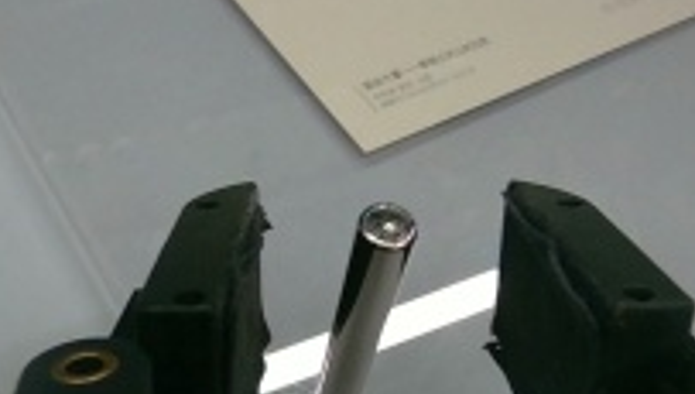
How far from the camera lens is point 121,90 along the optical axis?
17.5 centimetres

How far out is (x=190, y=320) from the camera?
0.075 metres

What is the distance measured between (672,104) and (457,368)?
0.104 metres

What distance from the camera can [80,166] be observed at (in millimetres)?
158

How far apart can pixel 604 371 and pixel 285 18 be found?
5.71 inches

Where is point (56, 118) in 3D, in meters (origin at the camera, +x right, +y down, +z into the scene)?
(-0.065, -0.017, 0.166)

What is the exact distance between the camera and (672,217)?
0.564ft

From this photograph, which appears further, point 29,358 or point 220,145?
point 220,145

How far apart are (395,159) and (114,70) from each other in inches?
2.73

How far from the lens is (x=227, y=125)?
17.2 cm

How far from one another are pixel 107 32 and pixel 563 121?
115mm

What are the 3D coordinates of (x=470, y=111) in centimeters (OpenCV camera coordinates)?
(3.0, -2.0, 18.6)

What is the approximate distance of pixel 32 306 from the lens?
0.442 feet

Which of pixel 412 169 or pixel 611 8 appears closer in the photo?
pixel 412 169

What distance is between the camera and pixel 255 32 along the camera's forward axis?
195 millimetres

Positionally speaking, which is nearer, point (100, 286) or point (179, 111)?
point (100, 286)

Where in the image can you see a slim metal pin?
[354,337]

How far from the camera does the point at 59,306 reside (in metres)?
0.136
